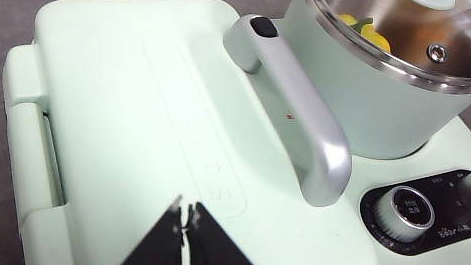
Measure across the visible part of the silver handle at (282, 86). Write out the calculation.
True size: about 13.5 cm
Endpoints: (246, 16), (339, 195)
Size in the image = sqrt((339 - 246)^2 + (195 - 16)^2) = 202 px
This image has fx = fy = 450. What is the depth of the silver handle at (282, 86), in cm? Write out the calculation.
Distance = focal length * true size / size in the image = 450 * 13.5 / 202 = 30.1 cm
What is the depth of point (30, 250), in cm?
23.4
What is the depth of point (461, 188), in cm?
34.5
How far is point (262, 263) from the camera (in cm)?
23.9
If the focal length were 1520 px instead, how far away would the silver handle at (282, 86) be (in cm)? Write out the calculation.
Distance = focal length * true size / size in the image = 1520 * 13.5 / 202 = 101.6 cm
